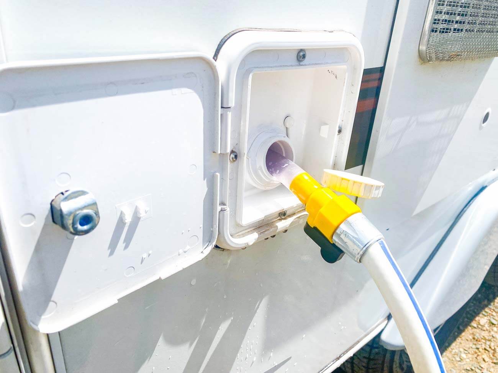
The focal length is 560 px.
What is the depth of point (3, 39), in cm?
31.0
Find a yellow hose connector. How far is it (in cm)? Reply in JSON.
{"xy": [322, 204], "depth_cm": 46.7}
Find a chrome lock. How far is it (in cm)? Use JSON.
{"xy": [75, 212], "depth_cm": 33.7}
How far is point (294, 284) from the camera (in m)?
0.574
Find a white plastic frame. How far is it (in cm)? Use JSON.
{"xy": [233, 105], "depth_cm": 40.1}
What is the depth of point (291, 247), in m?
0.550
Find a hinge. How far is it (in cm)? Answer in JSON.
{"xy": [225, 129], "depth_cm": 40.3}
